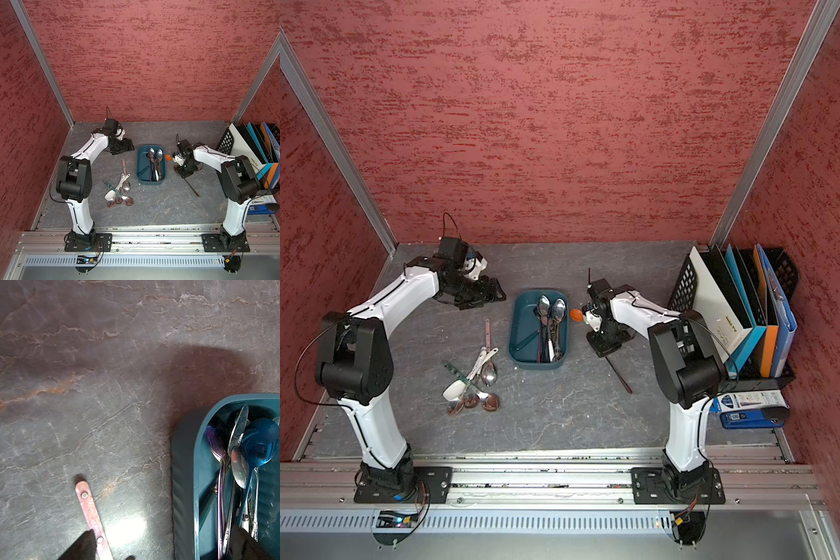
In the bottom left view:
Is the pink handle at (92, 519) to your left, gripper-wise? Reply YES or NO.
YES
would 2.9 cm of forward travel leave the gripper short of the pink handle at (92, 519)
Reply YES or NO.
YES
